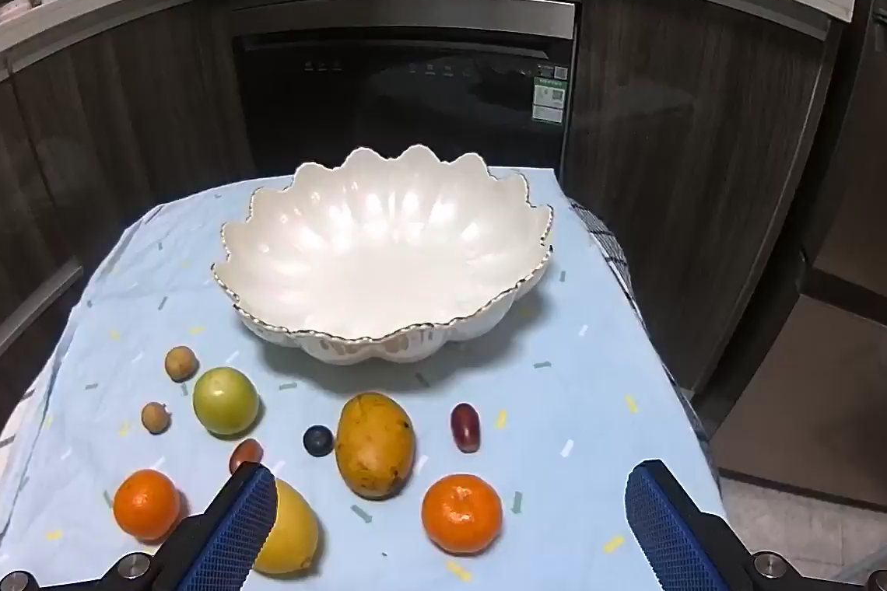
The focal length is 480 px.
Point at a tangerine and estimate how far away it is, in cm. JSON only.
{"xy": [463, 513], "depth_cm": 24.2}
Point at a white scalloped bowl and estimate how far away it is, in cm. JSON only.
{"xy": [376, 257], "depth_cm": 44.5}
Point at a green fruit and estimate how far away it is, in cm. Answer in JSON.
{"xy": [225, 397], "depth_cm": 29.1}
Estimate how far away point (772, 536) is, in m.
0.680
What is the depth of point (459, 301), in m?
0.397
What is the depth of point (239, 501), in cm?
9.0
